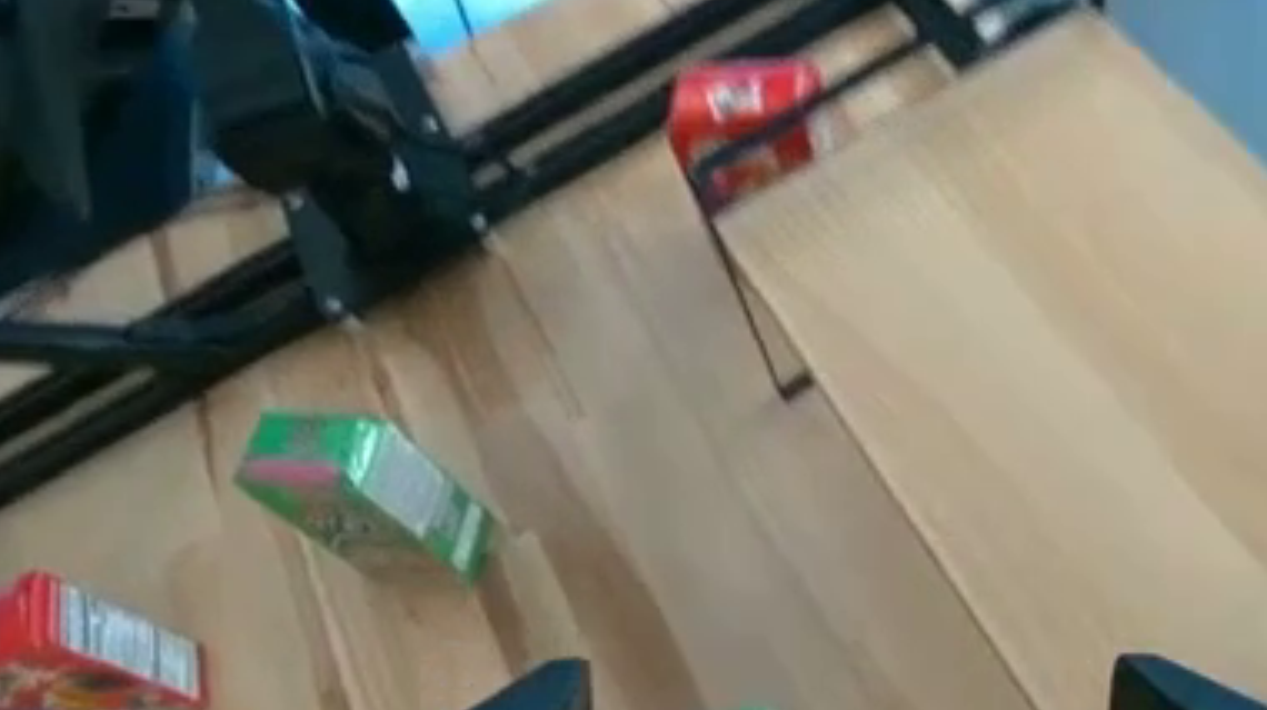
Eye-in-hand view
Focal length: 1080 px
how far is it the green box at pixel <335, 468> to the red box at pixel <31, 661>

~7.2 inches

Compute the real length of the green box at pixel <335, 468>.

~5.3 inches

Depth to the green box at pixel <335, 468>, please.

~19.7 inches

